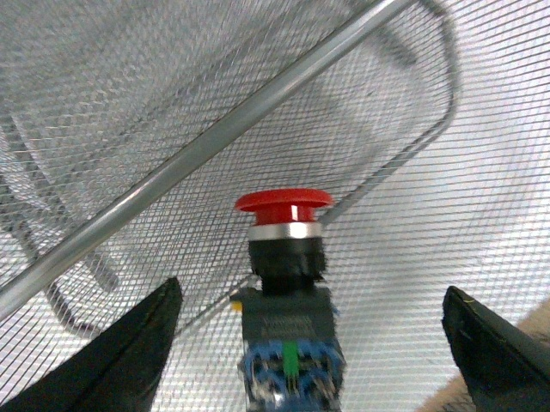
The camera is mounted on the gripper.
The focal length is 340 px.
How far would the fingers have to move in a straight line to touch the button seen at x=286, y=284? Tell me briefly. Measured at the fingertips, my distance to the button seen at x=286, y=284 is 0.6 centimeters.
